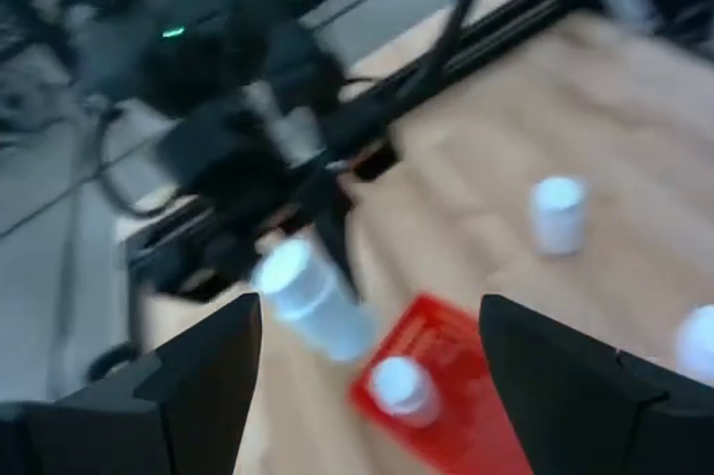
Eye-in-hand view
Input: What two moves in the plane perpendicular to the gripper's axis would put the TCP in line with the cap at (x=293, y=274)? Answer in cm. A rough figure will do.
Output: Left: 3cm / down: 4cm.
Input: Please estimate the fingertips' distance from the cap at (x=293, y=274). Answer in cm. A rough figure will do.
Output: 12cm.
